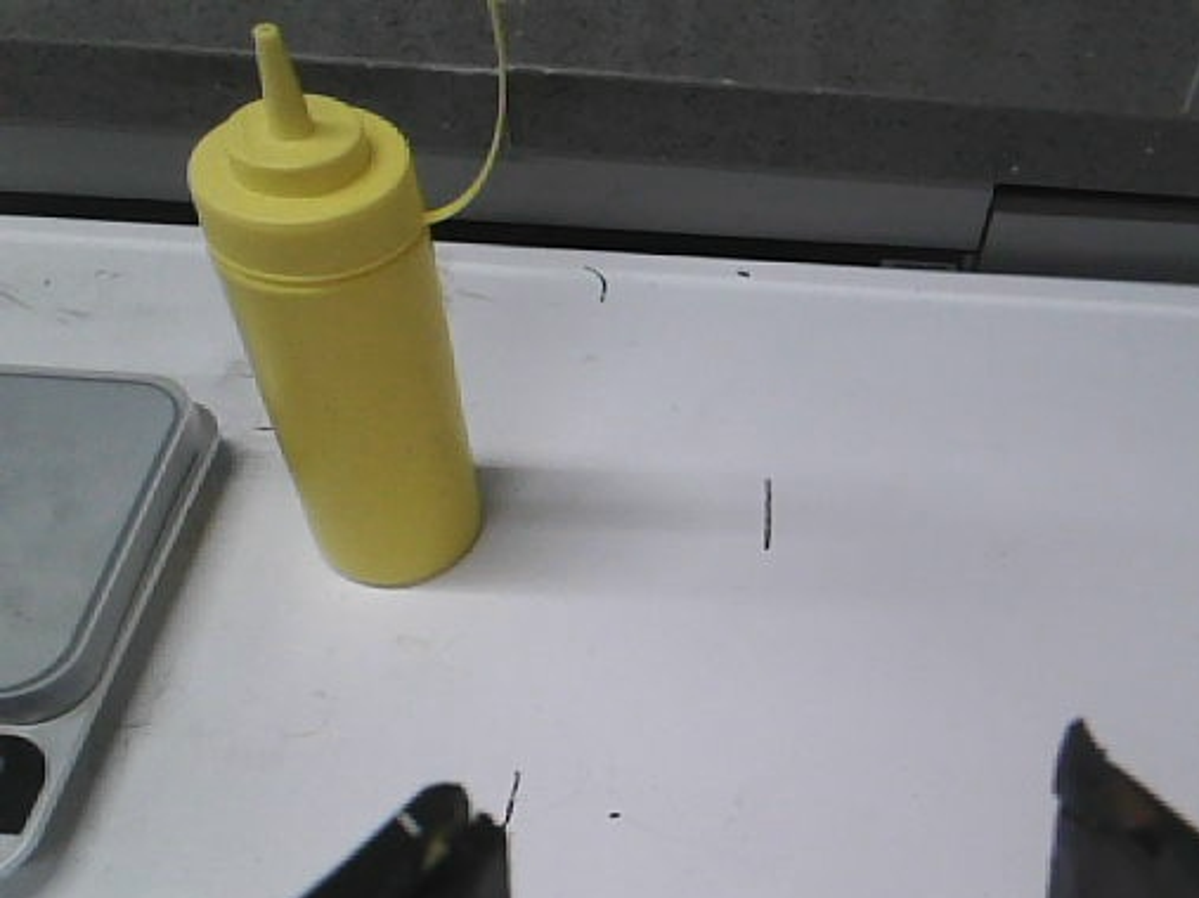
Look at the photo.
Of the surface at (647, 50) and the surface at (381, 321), the surface at (647, 50) is lower.
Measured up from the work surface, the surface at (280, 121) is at 17.8 cm.
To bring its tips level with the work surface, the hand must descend 24.7 cm.
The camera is 35.7 cm above the work surface.
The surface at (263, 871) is 0.0 cm above the work surface.
